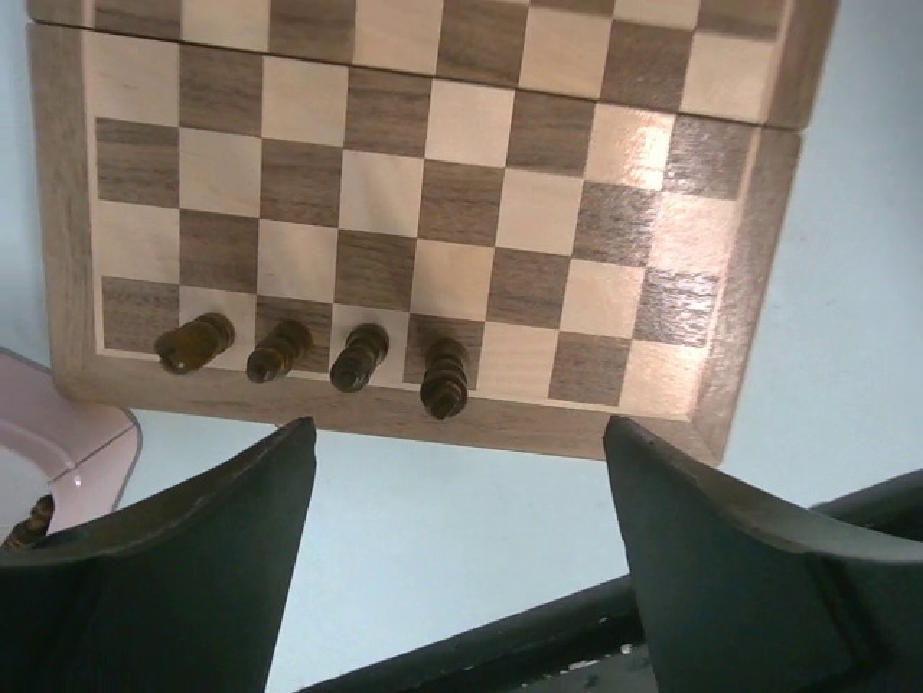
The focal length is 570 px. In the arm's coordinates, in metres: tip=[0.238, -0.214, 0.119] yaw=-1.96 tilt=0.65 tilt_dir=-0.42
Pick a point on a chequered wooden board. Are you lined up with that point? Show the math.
Chequered wooden board: at (718, 58)
Where the gripper would land if lowered vertically: (457, 374)
Error right in the picture: about 0.096 m
Error up in the picture: about 0.108 m
Picture right, in the arm's axes = (cos(yaw), sin(yaw)) = (cos(-1.96), sin(-1.96)) = (-0.379, -0.925)
Picture up, in the arm's axes = (-sin(yaw), cos(yaw)) = (0.925, -0.379)
Move = error right * picture right + error up * picture up = 0.096 * (-0.379, -0.925) + 0.108 * (0.925, -0.379) = (0.064, -0.130) m
New position = tip + move = (0.238, -0.214) + (0.064, -0.130) = (0.302, -0.344) m
Distance to move = sqrt(0.064^2 + (-0.130)^2) = 0.145 m
Lined up (within 0.02 m)? 0.145 >= 0.02, so no
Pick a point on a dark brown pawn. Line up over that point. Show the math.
Dark brown pawn: at (188, 347)
Where the gripper would land if lowered vertically: (457, 374)
Error right in the picture: about -0.094 m
Error up in the picture: about 0.008 m
Picture right, in the arm's axes = (cos(yaw), sin(yaw)) = (cos(-1.96), sin(-1.96)) = (-0.379, -0.925)
Picture up, in the arm's axes = (-sin(yaw), cos(yaw)) = (0.925, -0.379)
Move = error right * picture right + error up * picture up = -0.094 * (-0.379, -0.925) + 0.008 * (0.925, -0.379) = (0.043, 0.084) m
New position = tip + move = (0.238, -0.214) + (0.043, 0.084) = (0.281, -0.130) m
Distance to move = sqrt(0.043^2 + 0.084^2) = 0.094 m
Lined up before moving (within 0.02 m)? 0.094 >= 0.02, so no
